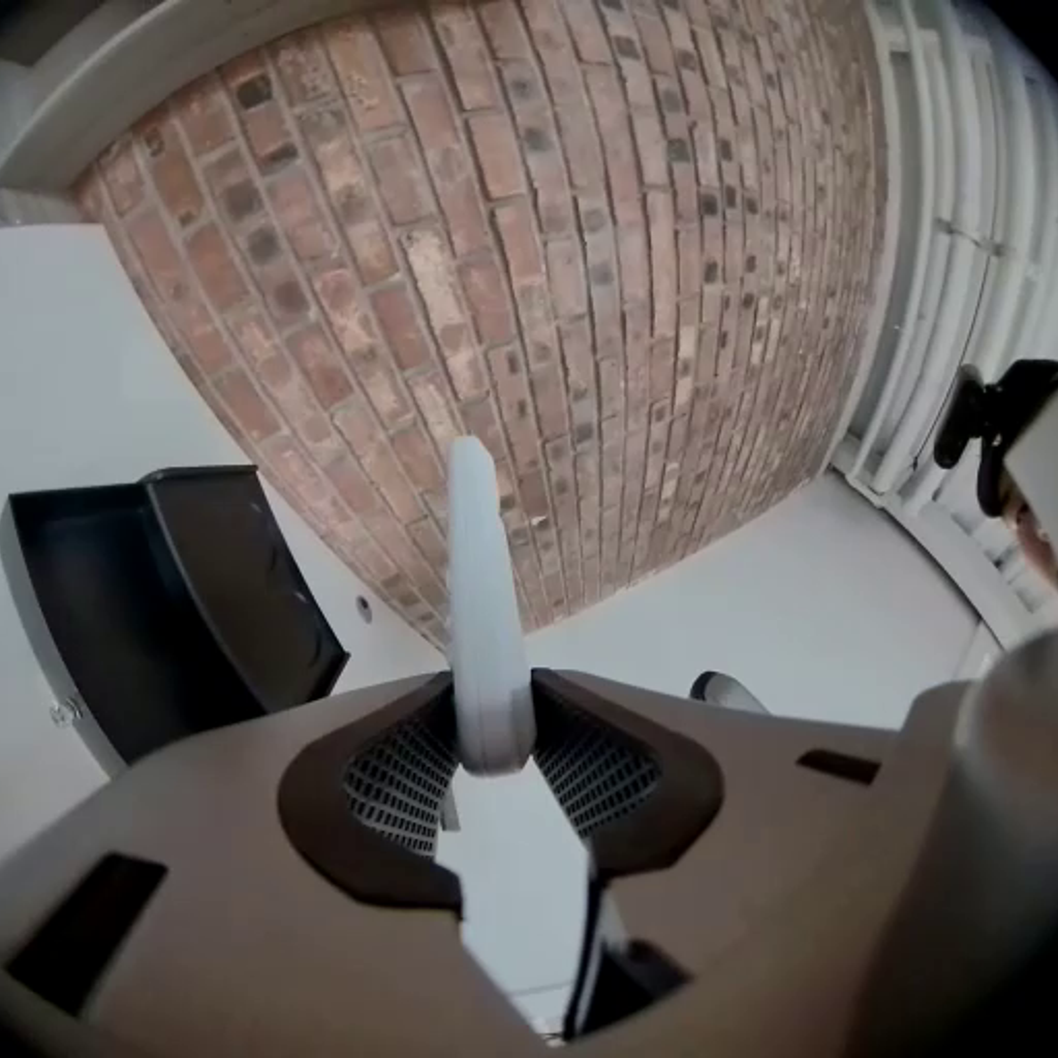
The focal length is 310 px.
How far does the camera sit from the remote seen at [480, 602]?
Looking through the camera, the remote seen at [480, 602] is about 10.0cm away.

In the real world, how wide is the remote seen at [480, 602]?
The breadth of the remote seen at [480, 602] is about 2.3cm.

